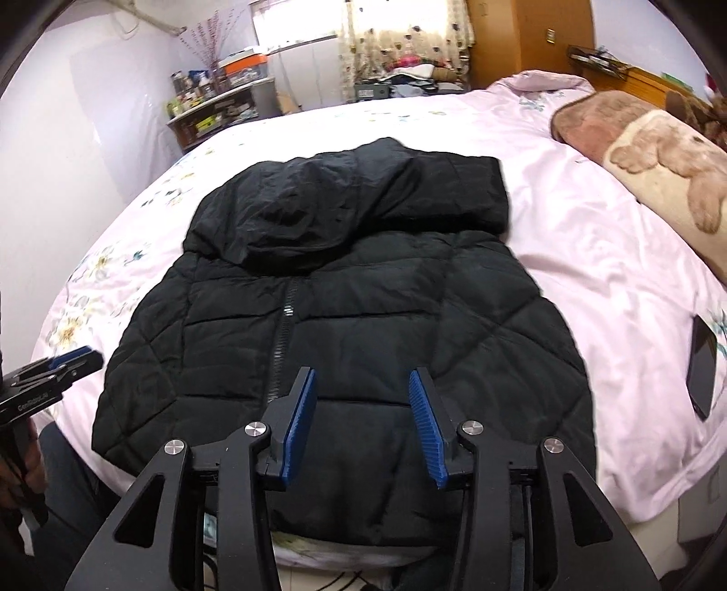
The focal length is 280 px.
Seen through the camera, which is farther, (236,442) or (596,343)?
(596,343)

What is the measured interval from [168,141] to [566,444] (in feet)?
7.237

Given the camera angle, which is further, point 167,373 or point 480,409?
point 167,373

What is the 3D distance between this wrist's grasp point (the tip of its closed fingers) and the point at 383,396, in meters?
0.065

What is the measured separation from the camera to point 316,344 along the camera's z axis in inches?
8.78

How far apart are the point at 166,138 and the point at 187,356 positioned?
6.365 ft

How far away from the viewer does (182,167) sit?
2.361 ft

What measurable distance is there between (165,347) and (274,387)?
15.0 cm

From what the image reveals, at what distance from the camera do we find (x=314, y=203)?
0.984 ft

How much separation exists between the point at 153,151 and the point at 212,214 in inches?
64.22

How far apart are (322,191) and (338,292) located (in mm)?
134

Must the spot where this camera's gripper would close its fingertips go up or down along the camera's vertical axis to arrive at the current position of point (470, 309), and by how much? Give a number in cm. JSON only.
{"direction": "up", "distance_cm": 3.2}

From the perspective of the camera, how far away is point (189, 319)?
267mm

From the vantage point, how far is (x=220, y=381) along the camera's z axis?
0.215 meters

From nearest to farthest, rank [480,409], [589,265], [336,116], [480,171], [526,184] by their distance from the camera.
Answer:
[480,409], [589,265], [480,171], [526,184], [336,116]

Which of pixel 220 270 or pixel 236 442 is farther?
pixel 220 270

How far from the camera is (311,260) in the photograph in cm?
29.1

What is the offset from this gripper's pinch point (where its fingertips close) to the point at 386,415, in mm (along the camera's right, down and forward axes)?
(16, 38, 48)

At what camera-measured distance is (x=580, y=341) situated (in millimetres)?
208

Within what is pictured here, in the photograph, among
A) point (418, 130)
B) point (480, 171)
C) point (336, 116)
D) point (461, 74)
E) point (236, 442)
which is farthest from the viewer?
point (461, 74)

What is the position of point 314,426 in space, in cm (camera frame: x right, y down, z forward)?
(-3.2, 8.4, 17.8)

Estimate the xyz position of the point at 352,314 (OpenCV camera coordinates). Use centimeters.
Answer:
(-0.7, 0.8, 23.8)

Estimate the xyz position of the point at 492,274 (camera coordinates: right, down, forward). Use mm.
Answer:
(123, -28, 239)

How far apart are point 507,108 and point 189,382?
1168 mm

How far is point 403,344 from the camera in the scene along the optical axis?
21.1 centimetres

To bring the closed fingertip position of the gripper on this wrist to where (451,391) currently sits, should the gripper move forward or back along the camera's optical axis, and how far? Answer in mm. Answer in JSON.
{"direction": "forward", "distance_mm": 50}

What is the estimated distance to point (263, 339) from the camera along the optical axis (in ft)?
0.766
